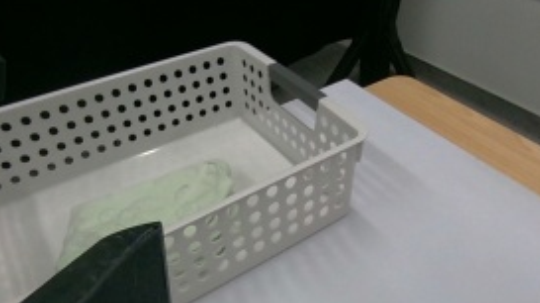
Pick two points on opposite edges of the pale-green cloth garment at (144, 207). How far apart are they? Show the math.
Real size ≈ 13.0 cm
Opposite edges: (65, 238), (230, 175)
Apparent size = √((230 - 65)² + (238 - 175)²) = 177 px
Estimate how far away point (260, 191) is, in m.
0.271
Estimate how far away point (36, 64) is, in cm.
95.6
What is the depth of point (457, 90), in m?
1.571
